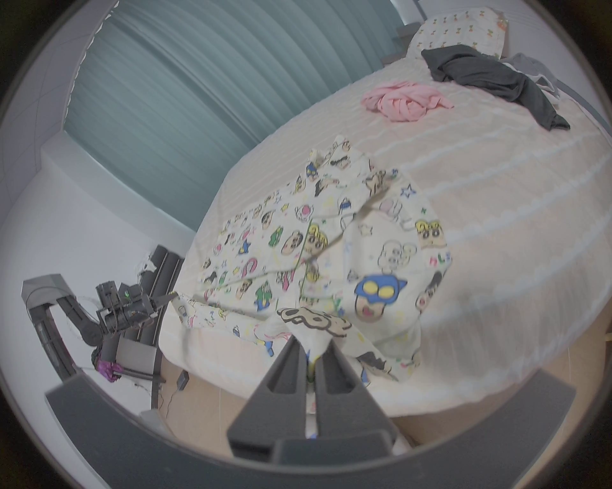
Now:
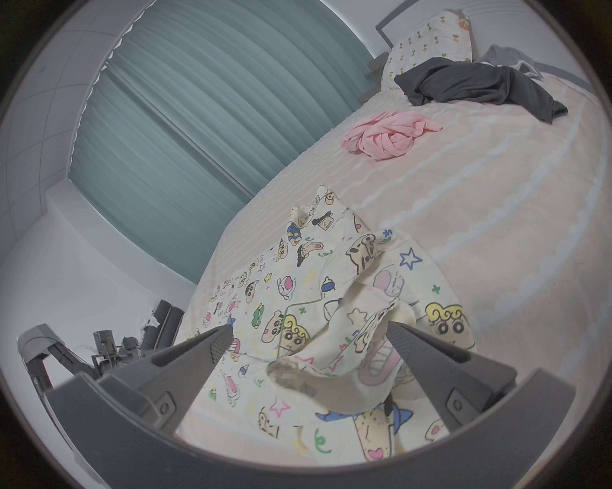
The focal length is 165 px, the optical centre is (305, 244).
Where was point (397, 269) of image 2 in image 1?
[398, 198]
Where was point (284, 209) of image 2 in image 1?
[298, 153]
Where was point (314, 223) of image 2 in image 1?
[331, 163]
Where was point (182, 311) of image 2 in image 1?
[178, 255]
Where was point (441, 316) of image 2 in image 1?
[425, 228]
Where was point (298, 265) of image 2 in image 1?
[316, 195]
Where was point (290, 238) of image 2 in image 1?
[308, 175]
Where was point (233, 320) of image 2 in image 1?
[249, 244]
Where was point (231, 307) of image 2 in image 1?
[245, 235]
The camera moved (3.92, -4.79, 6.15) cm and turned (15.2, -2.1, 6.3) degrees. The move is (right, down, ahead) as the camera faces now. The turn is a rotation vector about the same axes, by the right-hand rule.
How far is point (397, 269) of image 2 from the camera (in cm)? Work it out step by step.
Match in image 1: (398, 198)
Lens distortion: too large to triangulate
Estimated depth ≈ 15.1 cm
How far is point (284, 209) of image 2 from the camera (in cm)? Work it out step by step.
Match in image 1: (298, 153)
Lens distortion: too large to triangulate
Estimated depth ≈ 54.6 cm
